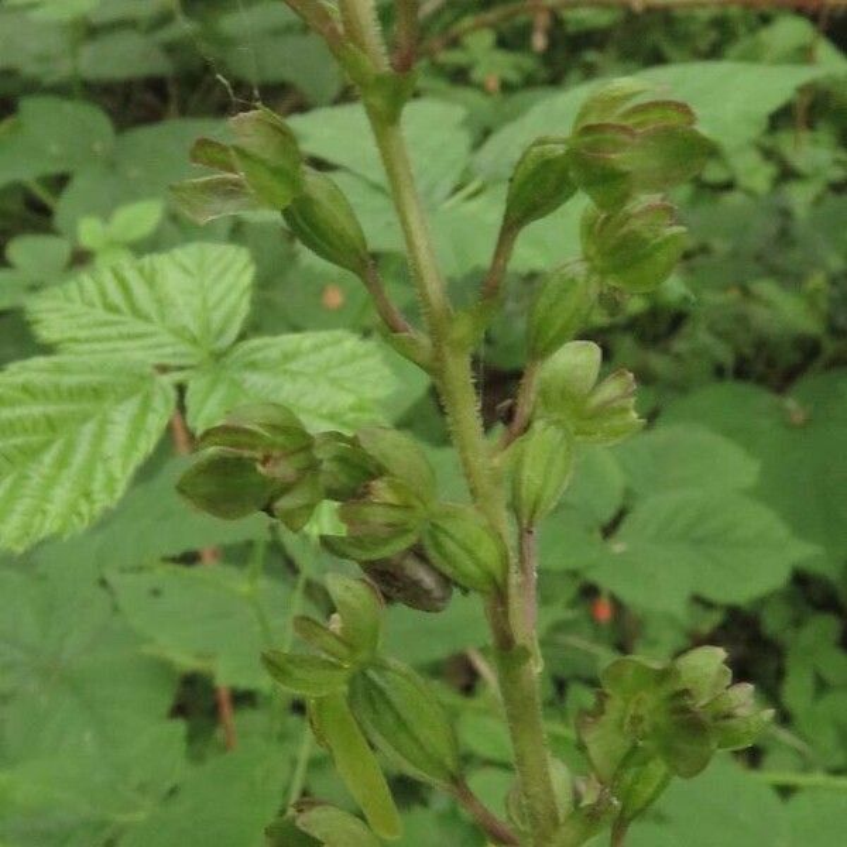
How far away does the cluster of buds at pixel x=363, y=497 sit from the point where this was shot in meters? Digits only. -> 0.126
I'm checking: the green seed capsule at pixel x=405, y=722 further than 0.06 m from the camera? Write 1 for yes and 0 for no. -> 1
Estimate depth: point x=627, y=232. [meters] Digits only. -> 0.132
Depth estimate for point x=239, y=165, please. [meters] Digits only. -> 0.126
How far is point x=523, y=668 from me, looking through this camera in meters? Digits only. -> 0.130
